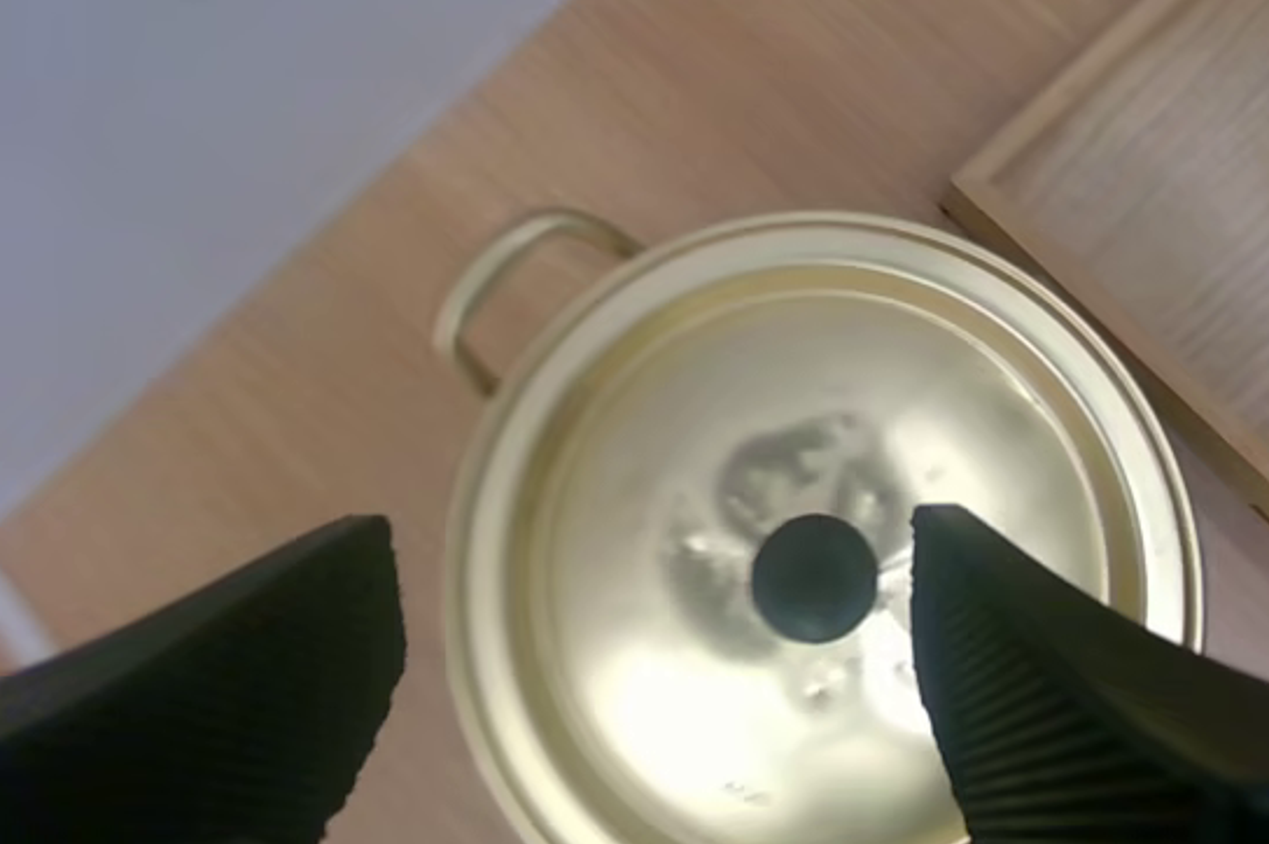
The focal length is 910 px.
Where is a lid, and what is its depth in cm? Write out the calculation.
Position in the image: (700, 413)
Endpoints: (446, 556), (1200, 556)
Apparent size = 1200 - 446 = 754 px
Physical size: about 17.4 cm
Distance from the camera = focal length * physical size / apparent size = 910 * 17.4 / 754 = 21.0 cm
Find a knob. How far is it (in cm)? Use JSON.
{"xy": [815, 577], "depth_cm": 18.2}
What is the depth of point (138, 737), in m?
0.07
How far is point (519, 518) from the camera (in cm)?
22.1
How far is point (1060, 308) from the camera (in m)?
0.21
